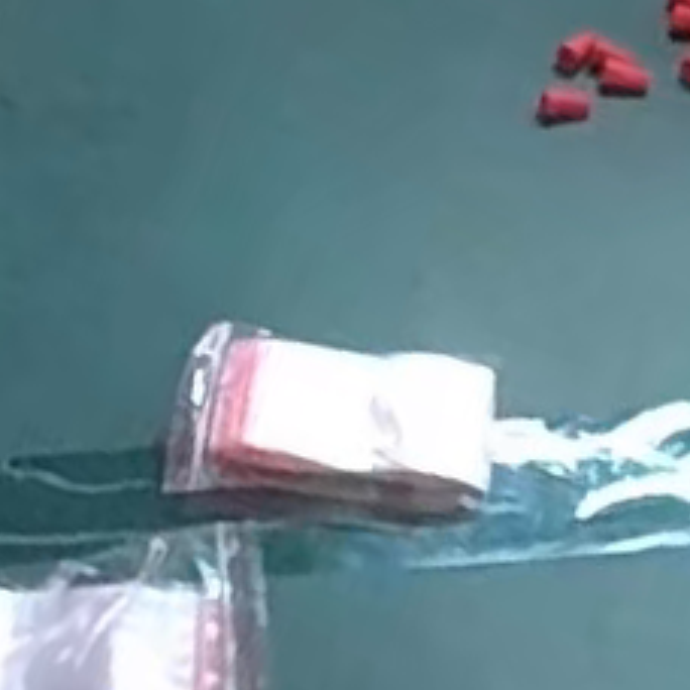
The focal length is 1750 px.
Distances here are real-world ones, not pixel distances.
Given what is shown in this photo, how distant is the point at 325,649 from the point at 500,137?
0.270 meters

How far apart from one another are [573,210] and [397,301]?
0.301ft

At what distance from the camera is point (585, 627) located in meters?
0.596

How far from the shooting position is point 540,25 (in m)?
0.805

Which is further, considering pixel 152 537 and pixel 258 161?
pixel 258 161

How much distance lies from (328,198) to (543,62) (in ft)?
0.425

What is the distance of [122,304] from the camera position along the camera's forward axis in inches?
27.23

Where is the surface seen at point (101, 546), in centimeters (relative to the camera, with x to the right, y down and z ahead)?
(-8.4, 6.9, 61.0)

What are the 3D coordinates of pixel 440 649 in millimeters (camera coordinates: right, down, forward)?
(32, 100, 590)

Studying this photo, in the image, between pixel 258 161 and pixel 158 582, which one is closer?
pixel 158 582

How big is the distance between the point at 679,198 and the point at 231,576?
0.273m

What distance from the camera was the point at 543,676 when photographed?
586 millimetres

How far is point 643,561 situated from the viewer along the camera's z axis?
0.608 meters

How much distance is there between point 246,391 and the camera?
2.128 ft

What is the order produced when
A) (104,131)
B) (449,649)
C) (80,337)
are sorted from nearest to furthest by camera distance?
(449,649)
(80,337)
(104,131)

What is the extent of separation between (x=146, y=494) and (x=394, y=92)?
24.2cm

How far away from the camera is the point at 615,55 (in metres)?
0.784

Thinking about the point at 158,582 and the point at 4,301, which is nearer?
the point at 158,582

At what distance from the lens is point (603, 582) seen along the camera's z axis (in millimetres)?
604

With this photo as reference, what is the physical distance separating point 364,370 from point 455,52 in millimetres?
206

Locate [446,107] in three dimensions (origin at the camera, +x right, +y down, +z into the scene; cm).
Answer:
(4.5, -10.6, 77.3)

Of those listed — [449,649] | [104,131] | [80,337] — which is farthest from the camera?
[104,131]

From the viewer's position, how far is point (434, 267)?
718mm
